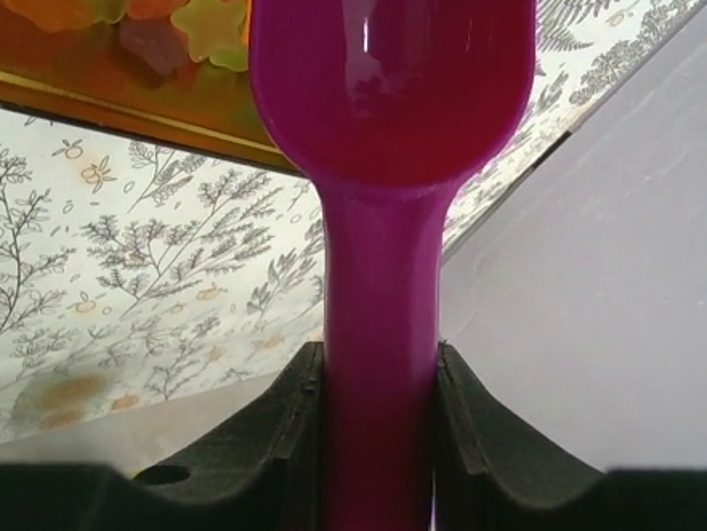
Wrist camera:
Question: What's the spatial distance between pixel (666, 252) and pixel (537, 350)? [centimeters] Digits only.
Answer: 12.3

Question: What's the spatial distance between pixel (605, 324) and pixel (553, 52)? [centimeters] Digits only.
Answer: 20.7

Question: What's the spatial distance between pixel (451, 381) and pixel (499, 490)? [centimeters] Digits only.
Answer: 5.1

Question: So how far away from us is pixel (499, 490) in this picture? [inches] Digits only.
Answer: 2.4

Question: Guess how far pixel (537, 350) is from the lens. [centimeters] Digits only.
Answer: 47.3

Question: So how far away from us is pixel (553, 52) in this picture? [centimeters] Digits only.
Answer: 31.1

